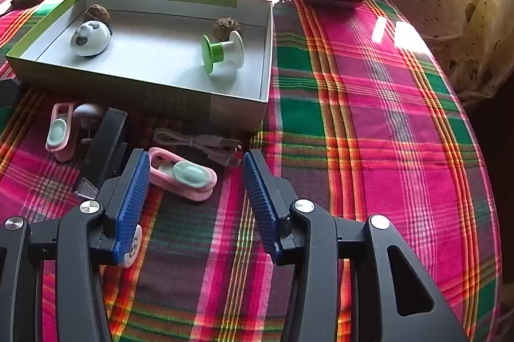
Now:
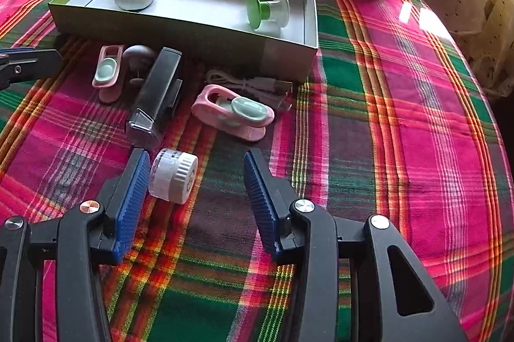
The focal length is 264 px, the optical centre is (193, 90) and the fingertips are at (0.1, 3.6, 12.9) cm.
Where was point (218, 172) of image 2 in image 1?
[164, 234]
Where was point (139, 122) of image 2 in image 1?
[84, 192]
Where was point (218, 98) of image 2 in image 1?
[161, 162]
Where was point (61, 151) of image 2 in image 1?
[25, 209]
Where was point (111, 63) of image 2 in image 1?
[62, 125]
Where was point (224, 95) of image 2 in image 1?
[168, 159]
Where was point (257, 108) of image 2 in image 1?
[199, 174]
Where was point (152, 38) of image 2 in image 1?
[102, 93]
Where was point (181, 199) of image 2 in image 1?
[129, 261]
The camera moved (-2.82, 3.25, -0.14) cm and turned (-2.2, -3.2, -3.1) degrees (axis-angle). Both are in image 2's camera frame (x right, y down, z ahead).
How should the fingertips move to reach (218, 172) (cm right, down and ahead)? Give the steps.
In image 1: (164, 234)
Lens distortion: too large to triangulate
Depth ≈ 14.7 cm
Right of the camera ≈ 1.4 cm
Down from the camera ≈ 4.8 cm
From the fingertips = (right, down, depth) − fingertips = (1.4, 4.8, 14.7) − (0.1, 3.6, 12.9) = (1.3, 1.2, 1.8) cm
Would the fingertips close on that exact spot? maybe
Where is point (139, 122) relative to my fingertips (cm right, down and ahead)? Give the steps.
In image 1: (84, 192)
Lens distortion: too large to triangulate
Depth ≈ 14.1 cm
Right of the camera = (x − centre x) × depth ÷ focal length = (139 − 193) × 14.1 ÷ 264 = -2.9 cm
Down from the camera = (y − centre y) × depth ÷ focal length = (122 − 90) × 14.1 ÷ 264 = 1.7 cm
From the fingertips = (right, down, depth) − fingertips = (-2.9, 1.7, 14.1) − (0.1, 3.6, 12.9) = (-3.0, -1.9, 1.2) cm
Would the fingertips close on that exact spot? no
